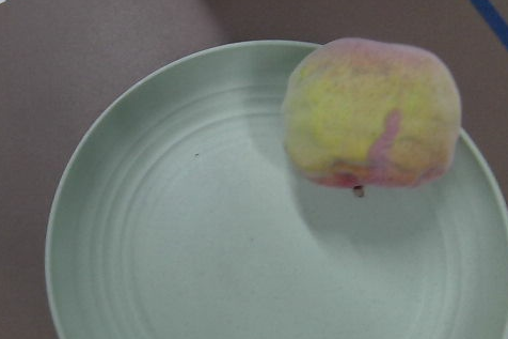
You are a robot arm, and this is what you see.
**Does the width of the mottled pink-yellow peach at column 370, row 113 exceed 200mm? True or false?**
false

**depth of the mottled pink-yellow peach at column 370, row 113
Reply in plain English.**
207mm or so.

